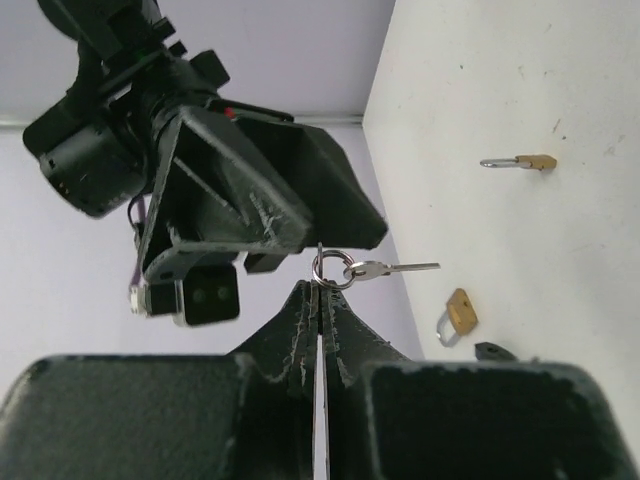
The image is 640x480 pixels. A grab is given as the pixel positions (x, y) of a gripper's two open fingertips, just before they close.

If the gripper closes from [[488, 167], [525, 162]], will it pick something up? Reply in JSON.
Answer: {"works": true}

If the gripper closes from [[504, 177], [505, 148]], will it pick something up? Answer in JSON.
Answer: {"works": true}

